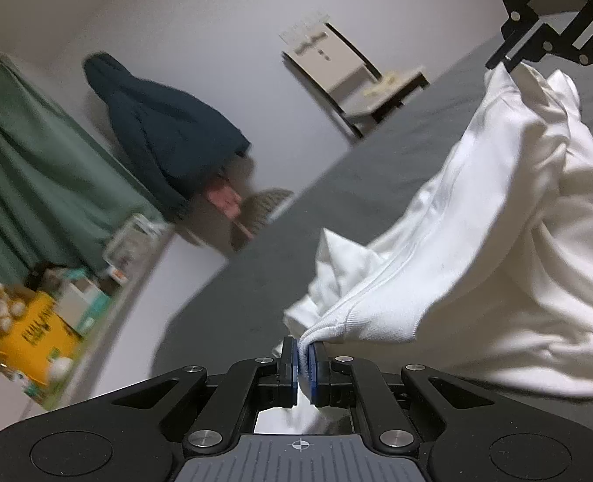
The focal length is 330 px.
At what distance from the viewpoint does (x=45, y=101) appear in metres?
1.13

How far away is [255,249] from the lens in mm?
846

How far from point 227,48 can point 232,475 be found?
7.033 ft

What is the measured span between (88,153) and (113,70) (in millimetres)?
504

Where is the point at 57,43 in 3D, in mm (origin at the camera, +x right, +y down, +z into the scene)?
(-1508, -1300, 1405)

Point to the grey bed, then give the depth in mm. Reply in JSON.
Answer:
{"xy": [345, 171], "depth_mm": 818}

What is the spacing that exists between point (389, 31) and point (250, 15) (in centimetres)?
95.0

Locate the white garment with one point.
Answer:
(497,233)

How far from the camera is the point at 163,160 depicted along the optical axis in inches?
57.05

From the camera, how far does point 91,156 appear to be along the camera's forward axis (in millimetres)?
1313

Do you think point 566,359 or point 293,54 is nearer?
point 566,359

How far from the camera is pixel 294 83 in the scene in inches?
75.82

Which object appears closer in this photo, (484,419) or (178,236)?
(484,419)

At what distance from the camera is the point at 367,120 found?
1.68 m

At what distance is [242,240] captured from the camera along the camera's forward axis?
1.95 metres

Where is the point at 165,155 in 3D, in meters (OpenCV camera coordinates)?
(-0.615, -0.413, 1.450)

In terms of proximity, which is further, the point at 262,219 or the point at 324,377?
the point at 262,219

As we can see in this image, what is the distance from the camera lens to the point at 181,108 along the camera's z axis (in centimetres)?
146.3

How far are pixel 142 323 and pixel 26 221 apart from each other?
1159 millimetres
